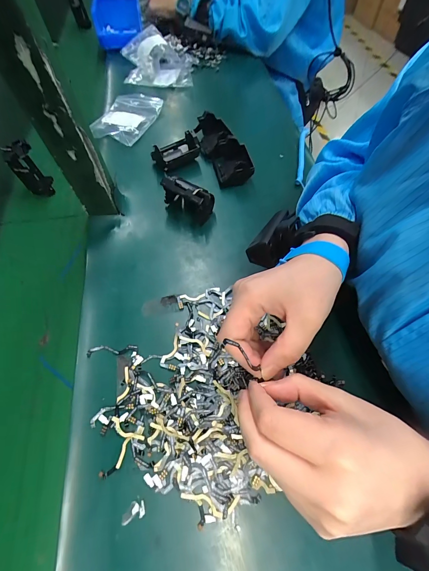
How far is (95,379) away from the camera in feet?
0.950

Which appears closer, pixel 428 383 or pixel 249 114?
pixel 428 383

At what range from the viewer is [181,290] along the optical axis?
1.121ft

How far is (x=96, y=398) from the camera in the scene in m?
0.279

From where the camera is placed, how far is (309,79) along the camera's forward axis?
32.84 inches

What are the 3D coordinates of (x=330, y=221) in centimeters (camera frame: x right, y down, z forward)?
(10.8, -5.9, 25.8)

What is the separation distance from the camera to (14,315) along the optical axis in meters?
0.338

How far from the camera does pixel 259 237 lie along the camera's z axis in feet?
0.999

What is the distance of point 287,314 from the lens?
0.206 m

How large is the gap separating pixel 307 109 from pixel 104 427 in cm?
109.9

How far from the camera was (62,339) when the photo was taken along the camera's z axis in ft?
1.083

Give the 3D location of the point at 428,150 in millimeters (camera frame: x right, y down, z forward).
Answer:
(154, -97, 199)

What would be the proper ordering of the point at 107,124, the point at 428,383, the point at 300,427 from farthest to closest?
the point at 107,124, the point at 428,383, the point at 300,427

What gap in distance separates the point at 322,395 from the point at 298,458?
51 mm

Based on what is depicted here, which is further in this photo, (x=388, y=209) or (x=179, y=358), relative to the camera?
(x=179, y=358)

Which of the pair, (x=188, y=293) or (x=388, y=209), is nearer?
(x=388, y=209)

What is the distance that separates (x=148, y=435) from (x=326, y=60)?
1.010 metres

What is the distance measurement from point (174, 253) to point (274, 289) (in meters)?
0.200

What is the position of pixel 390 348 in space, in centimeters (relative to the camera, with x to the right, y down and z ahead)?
(14.5, 5.2, 22.9)

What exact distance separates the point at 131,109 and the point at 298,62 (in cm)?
54.8

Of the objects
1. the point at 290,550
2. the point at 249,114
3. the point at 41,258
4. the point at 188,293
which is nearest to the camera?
the point at 290,550

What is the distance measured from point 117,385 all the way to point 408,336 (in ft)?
0.877

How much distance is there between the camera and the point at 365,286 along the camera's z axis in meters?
0.240
